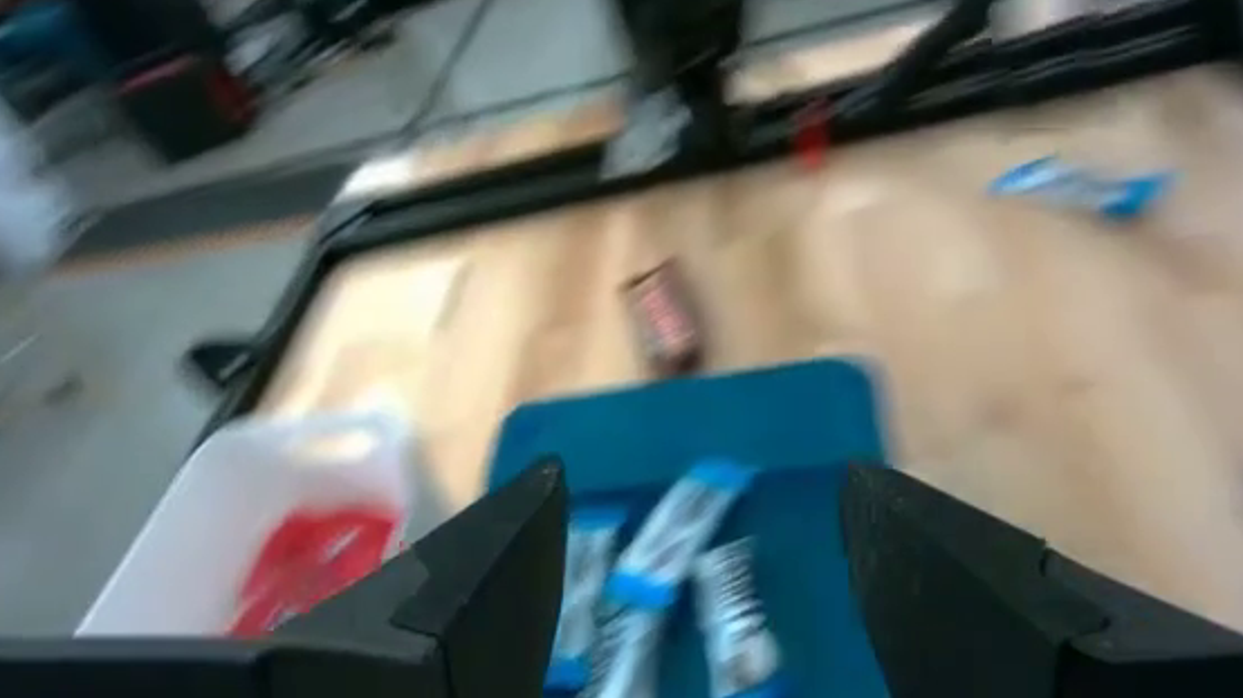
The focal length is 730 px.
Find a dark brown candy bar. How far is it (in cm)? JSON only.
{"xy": [660, 299], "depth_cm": 47.3}
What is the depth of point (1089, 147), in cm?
48.0
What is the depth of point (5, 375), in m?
2.645
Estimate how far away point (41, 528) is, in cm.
196.6
